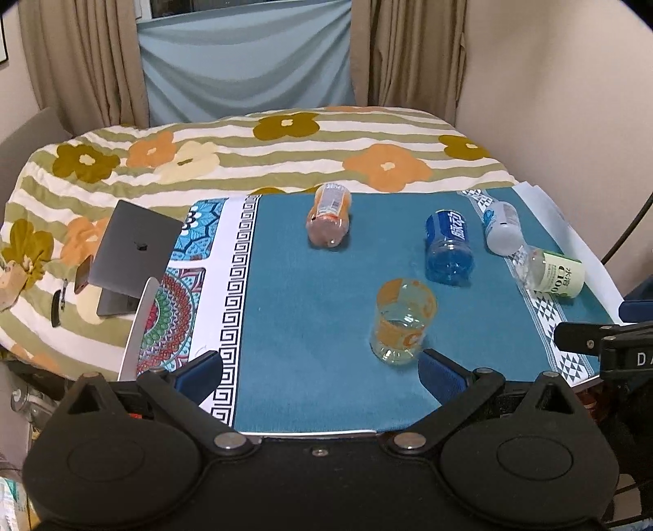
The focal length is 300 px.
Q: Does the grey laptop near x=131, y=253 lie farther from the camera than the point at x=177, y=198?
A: no
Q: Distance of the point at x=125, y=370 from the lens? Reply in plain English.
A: About 28.4cm.
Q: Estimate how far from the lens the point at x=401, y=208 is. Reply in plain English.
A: About 49.9cm.
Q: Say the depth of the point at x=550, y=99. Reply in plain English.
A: Estimated at 70.4cm.
